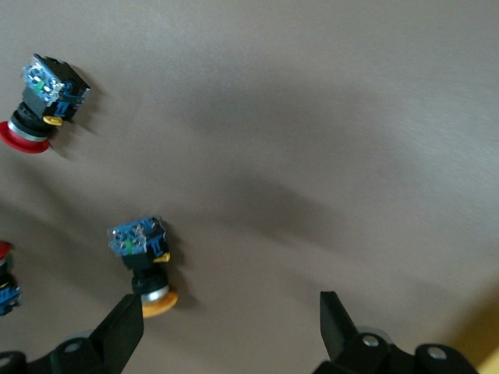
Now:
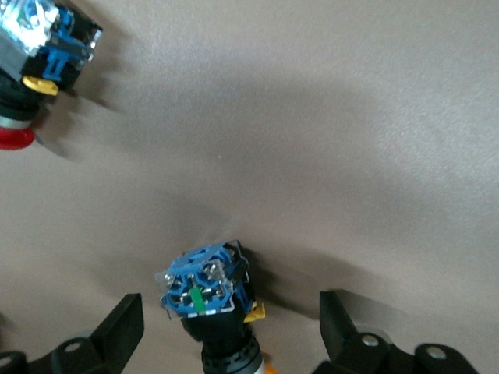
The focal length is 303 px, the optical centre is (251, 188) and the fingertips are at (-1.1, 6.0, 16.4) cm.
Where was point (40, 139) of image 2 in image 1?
[52, 146]
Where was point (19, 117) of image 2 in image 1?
[40, 135]
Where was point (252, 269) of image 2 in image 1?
[167, 234]
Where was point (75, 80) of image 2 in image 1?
[73, 114]
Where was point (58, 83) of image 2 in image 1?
[63, 117]
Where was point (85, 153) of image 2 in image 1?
[78, 157]
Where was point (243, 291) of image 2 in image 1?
[158, 245]
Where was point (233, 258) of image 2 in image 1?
[155, 225]
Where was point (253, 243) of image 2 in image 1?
[170, 218]
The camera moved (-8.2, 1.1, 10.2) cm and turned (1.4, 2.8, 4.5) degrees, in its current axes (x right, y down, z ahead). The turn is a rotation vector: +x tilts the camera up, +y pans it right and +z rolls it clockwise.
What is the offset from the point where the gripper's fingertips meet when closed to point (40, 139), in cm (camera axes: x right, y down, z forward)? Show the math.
Match in image 1: (52, 146)
Lens distortion: small
Corrected for the turn = (52, 146) rotated by (-1.4, -2.8, -4.5) degrees = (28, 169)
Disparity in y = 169 − 139 = 30 px
Pixels from centre = 169 − 188 = -19 px
Depth = (focal length × move down − pixels from centre × move ahead) ÷ disparity = (303 × 1.1 − (-19) × 10.2) ÷ 30 = (333.3 − (-193.8)) ÷ 30 = 527.1 ÷ 30 = 17.6 cm
Right of the camera ≈ -12.4 cm
Down from the camera ≈ -2.9 cm
Offset = (right, down, depth) − fingertips = (-12.4, -2.9, 17.6) − (-1.1, 6.0, 16.4) = (-11.3, -8.9, 1.2) cm
Would closing now pinch that exact spot? no
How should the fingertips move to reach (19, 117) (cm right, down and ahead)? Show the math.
Match in image 1: (40, 135)
Lens distortion: small
Corrected for the turn = (40, 135) rotated by (-1.4, -2.8, -4.5) degrees = (15, 159)
Disparity in y = 159 − 117 = 42 px
Pixels from centre = 159 − 188 = -29 px
Depth = (focal length × move down − pixels from centre × move ahead) ÷ disparity = (303 × 1.1 − (-29) × 10.2) ÷ 42 = (333.3 − (-295.8)) ÷ 42 = 629.1 ÷ 42 = 15.0 cm
Right of the camera ≈ -11.7 cm
Down from the camera ≈ -3.6 cm
Offset = (right, down, depth) − fingertips = (-11.7, -3.6, 15.0) − (-1.1, 6.0, 16.4) = (-10.6, -9.6, -1.4) cm
Would closing now pinch that exact spot? no
